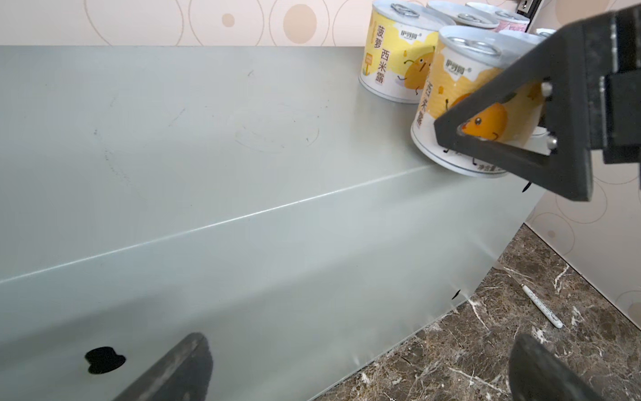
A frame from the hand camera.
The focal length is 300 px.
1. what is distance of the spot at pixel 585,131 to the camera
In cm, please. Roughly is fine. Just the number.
10
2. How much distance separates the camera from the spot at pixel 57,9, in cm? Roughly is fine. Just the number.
38
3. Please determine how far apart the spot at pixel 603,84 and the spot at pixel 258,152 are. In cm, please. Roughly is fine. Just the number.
17
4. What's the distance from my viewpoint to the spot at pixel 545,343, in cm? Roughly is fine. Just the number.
49
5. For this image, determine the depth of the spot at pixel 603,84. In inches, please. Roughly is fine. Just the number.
4
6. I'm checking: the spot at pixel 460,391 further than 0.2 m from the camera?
yes
